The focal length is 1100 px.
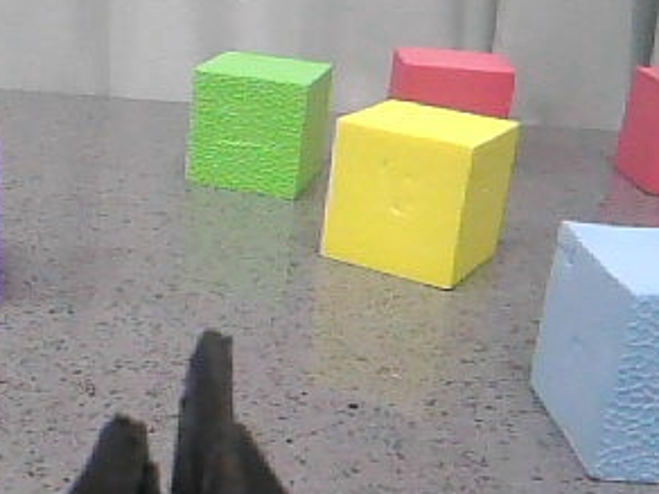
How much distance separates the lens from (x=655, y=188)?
64.7 centimetres

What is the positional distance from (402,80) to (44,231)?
0.240 meters

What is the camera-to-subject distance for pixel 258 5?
0.741m

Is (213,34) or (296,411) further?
(213,34)

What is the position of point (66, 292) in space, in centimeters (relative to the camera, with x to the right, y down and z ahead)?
(-10.1, 1.7, 41.8)

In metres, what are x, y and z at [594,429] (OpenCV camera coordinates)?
(0.077, 0.054, 0.339)

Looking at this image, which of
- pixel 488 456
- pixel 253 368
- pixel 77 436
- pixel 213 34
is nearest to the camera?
pixel 77 436

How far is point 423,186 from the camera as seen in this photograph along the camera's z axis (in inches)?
18.12

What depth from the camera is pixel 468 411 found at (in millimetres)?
367

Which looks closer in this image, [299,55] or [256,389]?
[256,389]

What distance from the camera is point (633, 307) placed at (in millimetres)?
321

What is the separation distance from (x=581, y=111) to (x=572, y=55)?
0.136 feet

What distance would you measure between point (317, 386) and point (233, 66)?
24.5cm

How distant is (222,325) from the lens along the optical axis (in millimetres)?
406

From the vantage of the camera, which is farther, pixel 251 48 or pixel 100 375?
pixel 251 48

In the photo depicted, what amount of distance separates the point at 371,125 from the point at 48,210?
0.157 metres

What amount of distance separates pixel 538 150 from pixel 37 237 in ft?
1.180

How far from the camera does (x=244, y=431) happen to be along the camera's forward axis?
0.115 meters

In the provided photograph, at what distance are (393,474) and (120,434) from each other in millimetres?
216

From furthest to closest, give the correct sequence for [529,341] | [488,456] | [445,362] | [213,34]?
1. [213,34]
2. [529,341]
3. [445,362]
4. [488,456]

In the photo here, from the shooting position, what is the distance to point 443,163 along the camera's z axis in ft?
1.490

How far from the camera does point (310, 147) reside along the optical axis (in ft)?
1.908

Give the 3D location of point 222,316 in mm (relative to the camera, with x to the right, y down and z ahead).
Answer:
(-40, 26, 413)
